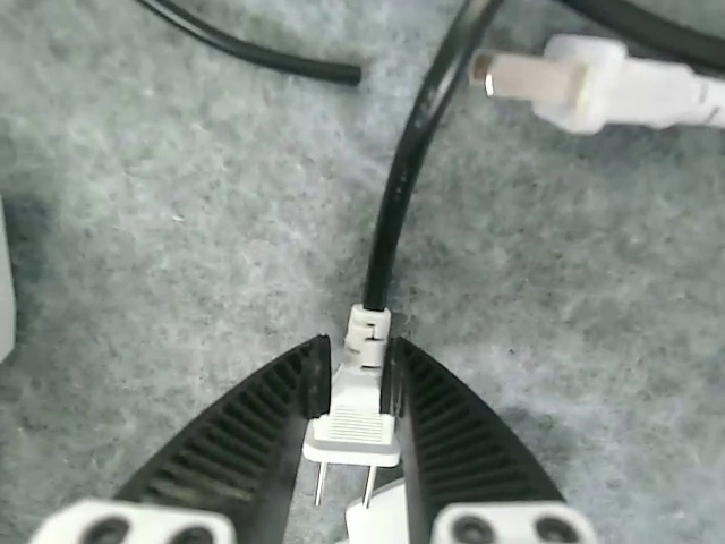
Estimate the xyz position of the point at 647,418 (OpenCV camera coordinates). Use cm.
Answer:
(8.5, 4.4, 15.0)

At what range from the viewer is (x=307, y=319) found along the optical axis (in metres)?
0.146

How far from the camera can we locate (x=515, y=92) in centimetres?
11.1

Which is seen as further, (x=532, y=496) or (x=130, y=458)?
(x=130, y=458)

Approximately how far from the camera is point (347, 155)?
0.424 feet

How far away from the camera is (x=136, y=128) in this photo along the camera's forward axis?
13.0 cm

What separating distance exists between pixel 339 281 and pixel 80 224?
0.232ft

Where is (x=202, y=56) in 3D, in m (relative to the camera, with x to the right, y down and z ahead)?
(-0.037, -0.051, 0.125)

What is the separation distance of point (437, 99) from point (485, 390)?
0.083 m

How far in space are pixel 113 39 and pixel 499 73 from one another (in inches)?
3.58

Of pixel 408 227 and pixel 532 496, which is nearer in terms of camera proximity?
pixel 532 496

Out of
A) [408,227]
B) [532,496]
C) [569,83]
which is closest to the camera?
[532,496]

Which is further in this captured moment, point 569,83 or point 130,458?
point 130,458

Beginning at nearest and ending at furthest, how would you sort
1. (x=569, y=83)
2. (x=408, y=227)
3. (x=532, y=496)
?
(x=532, y=496) → (x=569, y=83) → (x=408, y=227)

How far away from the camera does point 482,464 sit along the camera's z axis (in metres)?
0.089

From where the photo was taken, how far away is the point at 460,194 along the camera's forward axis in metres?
0.127

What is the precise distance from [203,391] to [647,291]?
127mm

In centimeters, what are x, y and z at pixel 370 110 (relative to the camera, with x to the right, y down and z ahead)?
(0.3, -3.8, 12.5)

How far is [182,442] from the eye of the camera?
0.093 m

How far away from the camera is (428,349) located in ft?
0.471

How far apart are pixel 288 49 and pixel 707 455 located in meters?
0.164

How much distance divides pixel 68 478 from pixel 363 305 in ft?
0.370

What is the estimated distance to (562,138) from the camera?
12.2 centimetres
